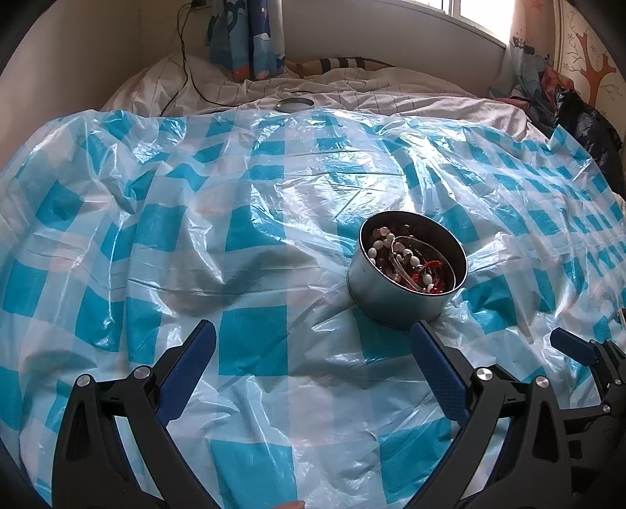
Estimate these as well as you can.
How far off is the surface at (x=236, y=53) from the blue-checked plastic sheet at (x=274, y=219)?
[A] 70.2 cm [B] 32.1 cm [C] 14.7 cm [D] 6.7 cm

[A] 70.2 cm

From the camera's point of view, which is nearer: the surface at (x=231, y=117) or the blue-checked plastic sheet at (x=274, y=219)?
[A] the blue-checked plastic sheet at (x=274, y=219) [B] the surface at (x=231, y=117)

[A] the blue-checked plastic sheet at (x=274, y=219)

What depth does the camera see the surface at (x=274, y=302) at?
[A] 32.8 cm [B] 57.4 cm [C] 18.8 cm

[C] 18.8 cm

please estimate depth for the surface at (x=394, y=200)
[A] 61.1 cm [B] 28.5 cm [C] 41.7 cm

[B] 28.5 cm

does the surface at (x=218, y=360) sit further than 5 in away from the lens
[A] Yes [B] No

[A] Yes

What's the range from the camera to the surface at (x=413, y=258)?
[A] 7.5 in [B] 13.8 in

[A] 7.5 in

